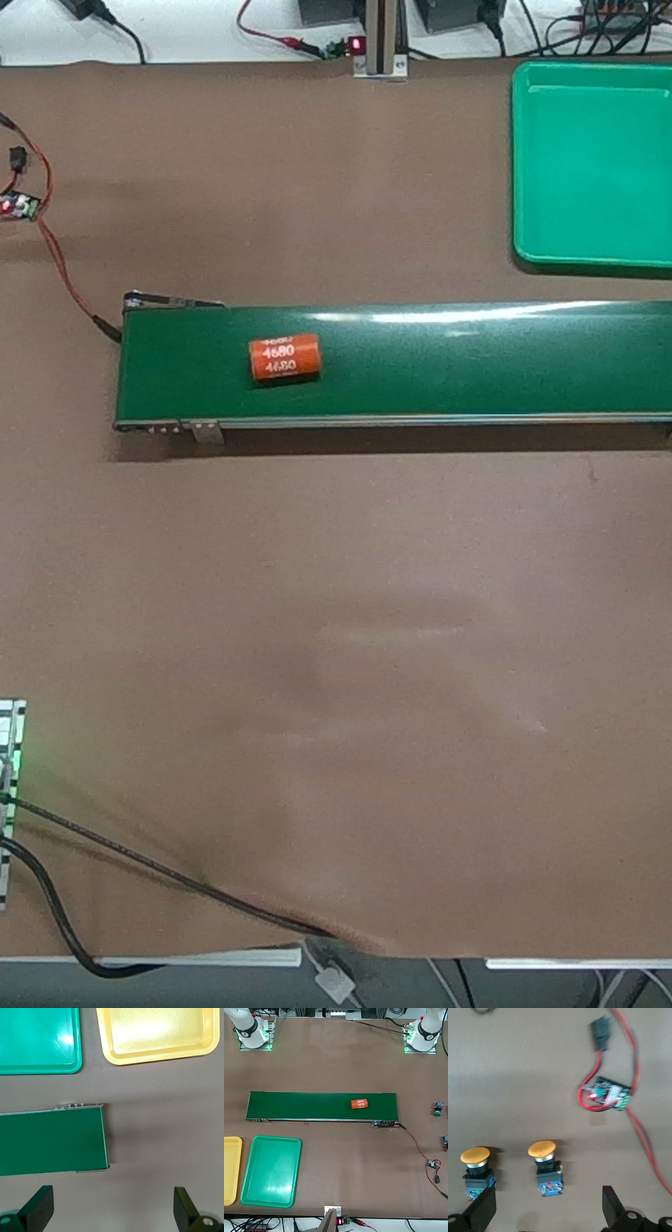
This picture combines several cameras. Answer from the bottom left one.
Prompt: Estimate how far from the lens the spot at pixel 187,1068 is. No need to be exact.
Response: 0.48 m

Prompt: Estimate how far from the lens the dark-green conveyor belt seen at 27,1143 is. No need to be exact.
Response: 0.49 m

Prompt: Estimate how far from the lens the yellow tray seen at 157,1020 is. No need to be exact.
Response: 0.46 m

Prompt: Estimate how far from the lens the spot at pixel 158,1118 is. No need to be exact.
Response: 0.52 m

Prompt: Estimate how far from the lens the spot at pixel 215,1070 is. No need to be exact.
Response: 0.48 m

